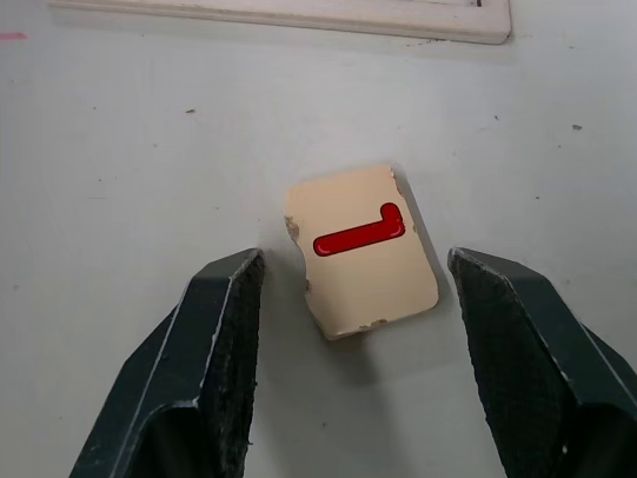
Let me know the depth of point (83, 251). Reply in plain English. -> Seen from the camera, point (83, 251) lies at a depth of 4.0 in.
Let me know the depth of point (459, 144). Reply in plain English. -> Seen from the camera, point (459, 144) lies at a depth of 4.6 in.
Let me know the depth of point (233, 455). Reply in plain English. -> Seen from the camera, point (233, 455) lies at a depth of 2.9 in.
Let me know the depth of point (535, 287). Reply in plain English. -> Seen from the camera, point (535, 287) lies at a depth of 3.1 in.
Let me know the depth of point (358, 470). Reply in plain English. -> Seen from the camera, point (358, 470) lies at a depth of 3.5 in.
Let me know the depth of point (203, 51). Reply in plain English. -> Seen from the camera, point (203, 51) lies at a depth of 4.7 in.
